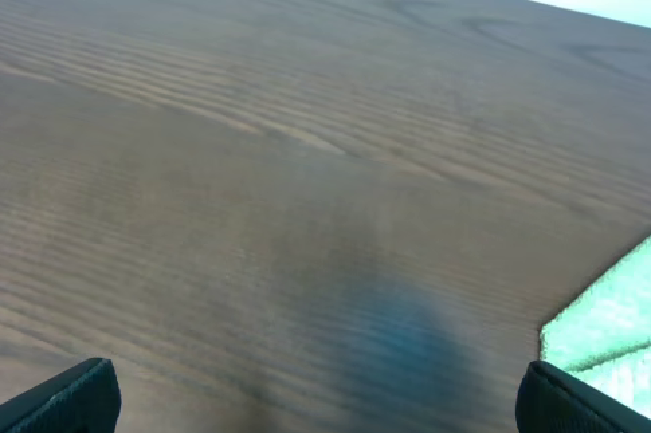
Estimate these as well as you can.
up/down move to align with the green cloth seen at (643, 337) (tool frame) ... Down: 8.9 centimetres.
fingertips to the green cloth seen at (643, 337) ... 23.8 centimetres.
